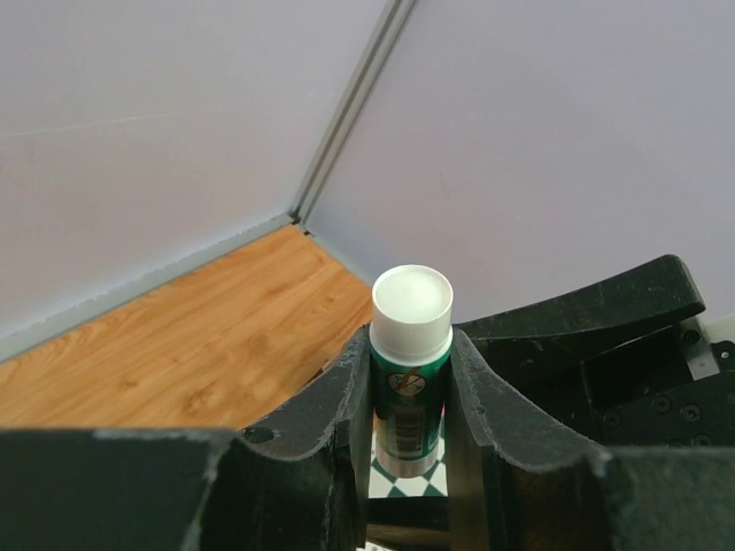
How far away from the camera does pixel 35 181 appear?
44.8 cm

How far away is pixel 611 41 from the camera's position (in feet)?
1.988

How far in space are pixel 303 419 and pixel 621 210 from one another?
710 millimetres

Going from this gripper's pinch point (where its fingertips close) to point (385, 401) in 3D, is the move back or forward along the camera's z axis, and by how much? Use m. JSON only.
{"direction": "back", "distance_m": 0.024}

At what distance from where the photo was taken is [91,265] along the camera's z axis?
0.579 meters

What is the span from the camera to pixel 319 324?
0.743 m

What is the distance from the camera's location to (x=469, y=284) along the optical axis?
0.841 m

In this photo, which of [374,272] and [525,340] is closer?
[525,340]

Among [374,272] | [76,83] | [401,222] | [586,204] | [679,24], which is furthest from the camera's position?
[374,272]

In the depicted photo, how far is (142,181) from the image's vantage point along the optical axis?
0.556 metres

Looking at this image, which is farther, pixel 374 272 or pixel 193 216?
pixel 374 272

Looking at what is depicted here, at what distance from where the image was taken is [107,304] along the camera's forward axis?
61.7 cm

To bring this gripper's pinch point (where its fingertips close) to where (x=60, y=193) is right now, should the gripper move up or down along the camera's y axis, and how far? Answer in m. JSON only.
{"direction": "up", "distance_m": 0.093}

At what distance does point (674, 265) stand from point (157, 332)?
0.579 metres

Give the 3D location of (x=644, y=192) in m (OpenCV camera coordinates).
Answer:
(0.384, -0.116, 0.652)

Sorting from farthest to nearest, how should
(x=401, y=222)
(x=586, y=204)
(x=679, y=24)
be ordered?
1. (x=401, y=222)
2. (x=586, y=204)
3. (x=679, y=24)

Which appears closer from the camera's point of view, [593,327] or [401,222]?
[593,327]

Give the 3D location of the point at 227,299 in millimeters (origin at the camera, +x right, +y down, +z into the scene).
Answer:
(-188, 32, 699)

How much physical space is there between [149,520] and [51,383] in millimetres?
581

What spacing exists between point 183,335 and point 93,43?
0.338m

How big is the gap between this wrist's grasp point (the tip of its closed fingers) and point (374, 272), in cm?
78.0

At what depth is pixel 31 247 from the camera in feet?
1.619

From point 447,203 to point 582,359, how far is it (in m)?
0.658

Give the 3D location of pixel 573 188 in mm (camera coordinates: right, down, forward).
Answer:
(301, -127, 698)

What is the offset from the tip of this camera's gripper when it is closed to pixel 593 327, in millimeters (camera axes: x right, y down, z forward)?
(62, -1, 11)

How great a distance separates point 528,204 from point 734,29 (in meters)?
0.326

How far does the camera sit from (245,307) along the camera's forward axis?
0.702 meters
